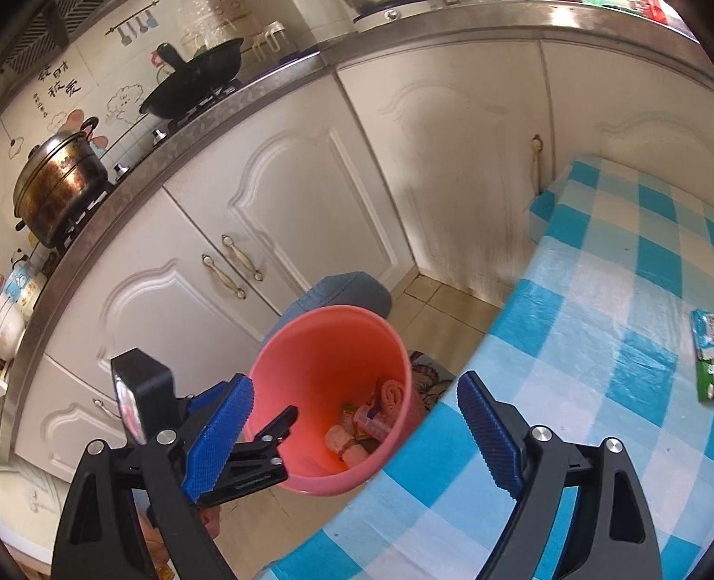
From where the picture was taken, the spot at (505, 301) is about 698 mm away.
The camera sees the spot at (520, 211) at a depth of 454 mm.
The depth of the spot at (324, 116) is 518 mm.
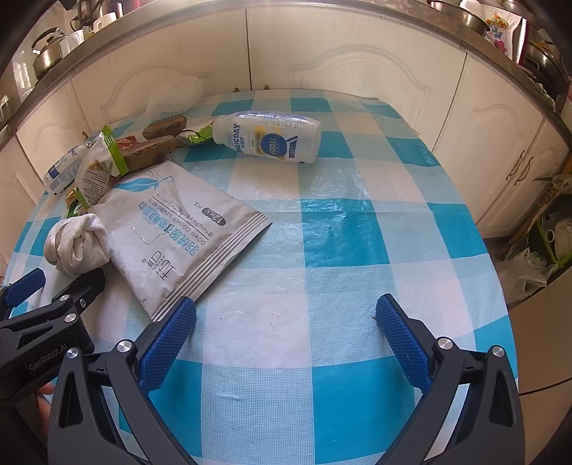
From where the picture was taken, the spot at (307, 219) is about 145 mm away.
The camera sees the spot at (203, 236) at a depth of 121 mm.
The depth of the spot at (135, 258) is 108 mm.
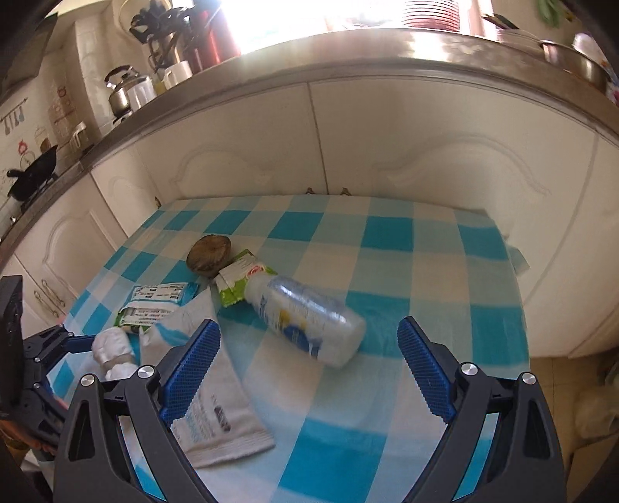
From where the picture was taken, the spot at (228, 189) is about 393 mm away.
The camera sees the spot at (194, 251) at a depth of 254 mm.
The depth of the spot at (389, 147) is 257 mm.
